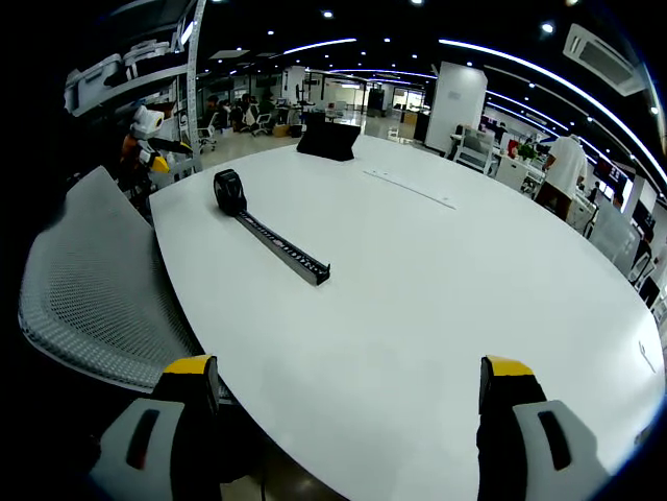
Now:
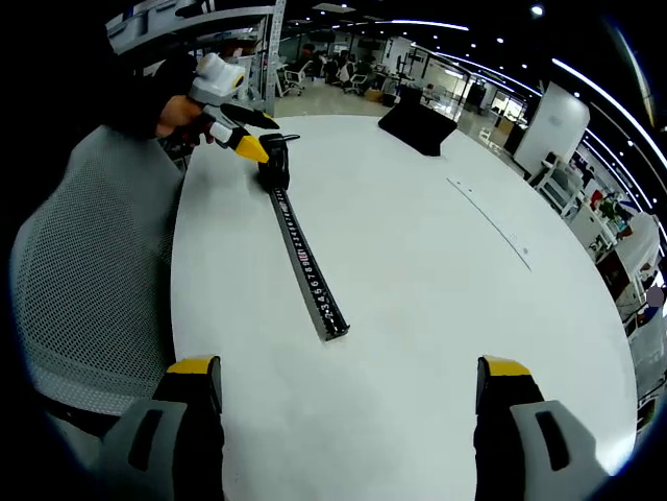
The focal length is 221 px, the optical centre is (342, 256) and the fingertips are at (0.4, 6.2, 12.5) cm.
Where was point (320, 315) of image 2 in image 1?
[307, 269]
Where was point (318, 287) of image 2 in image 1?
[297, 255]
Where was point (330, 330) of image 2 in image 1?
[318, 275]
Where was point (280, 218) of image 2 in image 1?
[250, 228]
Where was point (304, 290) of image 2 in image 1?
[288, 261]
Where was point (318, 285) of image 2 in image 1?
[297, 254]
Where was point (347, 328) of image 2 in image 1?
[328, 270]
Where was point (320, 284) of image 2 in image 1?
[298, 253]
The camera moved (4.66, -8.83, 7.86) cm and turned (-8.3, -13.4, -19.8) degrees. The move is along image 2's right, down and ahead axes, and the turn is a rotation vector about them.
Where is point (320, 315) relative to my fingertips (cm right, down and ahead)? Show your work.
Same point in image 1: (307, 269)
Lens distortion: small
Corrected for the turn = (307, 269) rotated by (8.3, 13.4, 19.8) degrees = (361, 234)
Parallax in y = 234 - 315 = -81 px
Pixels from centre = 234 - 256 = -22 px
Depth = (focal length · move down - pixels from centre · move ahead) / parallax = (221 · (-8.83) - (-22) · 7.86) / (-81) = (-1951.43 - (-172.92)) / (-81) = -1778.51 / (-81) = 22.0 cm
Right of the camera ≈ -2.2 cm
Down from the camera ≈ 6.1 cm
From the fingertips = (right, down, depth) - fingertips = (-2.2, 6.1, 22.0) - (0.4, 6.2, 12.5) = (-2.6, -0.1, 9.5) cm
Would the fingertips close on that exact spot? no
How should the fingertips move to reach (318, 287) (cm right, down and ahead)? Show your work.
Same point in image 1: (297, 255)
Lens distortion: small
Corrected for the turn = (297, 255) rotated by (8.3, 13.4, 19.8) degrees = (357, 217)
Parallax in y = 217 - 287 = -70 px
Pixels from centre = 217 - 256 = -39 px
Depth = (focal length · move down - pixels from centre · move ahead) / parallax = (221 · (-8.83) - (-39) · 7.86) / (-70) = (-1951.43 - (-306.54)) / (-70) = -1644.89 / (-70) = 23.5 cm
Right of the camera = (x - centre x) · depth / focal length = (318 - 342) · 23.5 / 221 = -2.6 cm
Down from the camera = (y - centre y) · depth / focal length = (287 - 256) · 23.5 / 221 = 3.3 cm
From the fingertips = (right, down, depth) - fingertips = (-2.6, 3.3, 23.5) - (0.4, 6.2, 12.5) = (-3.0, -2.9, 11.0) cm
Would the fingertips close on that exact spot? no
